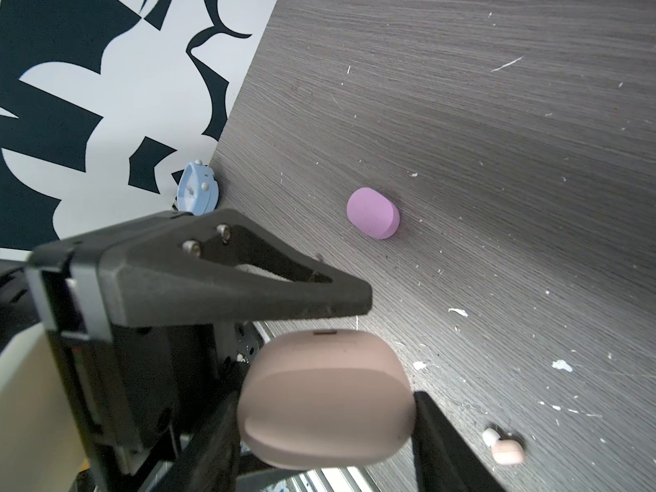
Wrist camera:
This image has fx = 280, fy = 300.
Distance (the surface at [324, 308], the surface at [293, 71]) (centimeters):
44
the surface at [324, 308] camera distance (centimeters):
9
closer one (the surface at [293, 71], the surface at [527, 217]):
surface at [527, 217]
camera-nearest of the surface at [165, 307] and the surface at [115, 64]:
surface at [165, 307]
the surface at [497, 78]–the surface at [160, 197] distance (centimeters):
62
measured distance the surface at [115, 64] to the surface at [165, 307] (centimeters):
57
